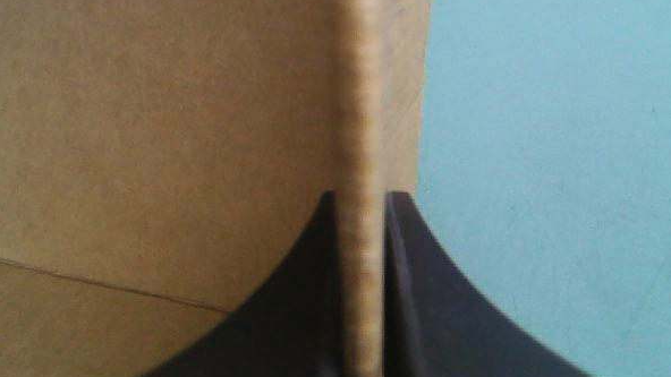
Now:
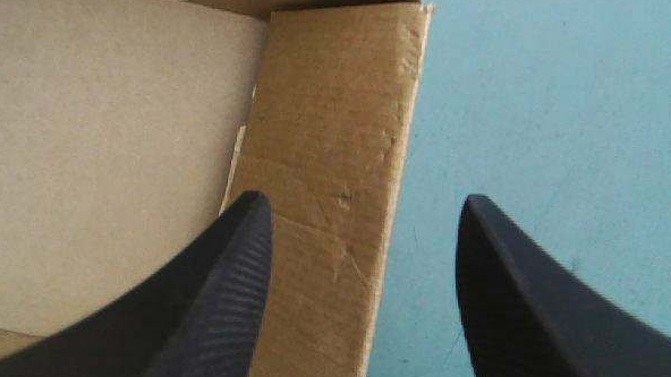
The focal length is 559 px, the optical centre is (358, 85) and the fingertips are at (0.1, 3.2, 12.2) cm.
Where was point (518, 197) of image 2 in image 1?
[618, 274]
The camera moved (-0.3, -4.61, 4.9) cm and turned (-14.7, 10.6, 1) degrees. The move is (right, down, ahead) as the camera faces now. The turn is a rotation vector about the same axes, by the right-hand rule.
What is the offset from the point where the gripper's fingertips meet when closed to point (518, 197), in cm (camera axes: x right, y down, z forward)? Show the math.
Match in image 1: (618, 274)
Lens distortion: small
Corrected for the turn = (618, 274) rotated by (14.7, -10.6, -1) degrees = (493, 114)
Parallax in y = 114 − 197 = -83 px
Pixels from centre = 114 − 85 = 29 px
Depth = (focal length × move down − pixels from centre × move ahead) ÷ parallax = (559 × (-4.61) − 29 × 4.9) ÷ (-83) = (-2576.99 − 142.1) ÷ (-83) = -2719.09 ÷ (-83) = 32.8 cm
Right of the camera = (x − centre x) × depth ÷ focal length = (518 − 358) × 32.8 ÷ 559 = 9.4 cm
Down from the camera = (y − centre y) × depth ÷ focal length = (197 − 85) × 32.8 ÷ 559 = 6.6 cm
Offset = (right, down, depth) − fingertips = (9.4, 6.6, 32.8) − (0.1, 3.2, 12.2) = (9.3, 3.4, 20.6) cm
Is that point where the fingertips would close? no
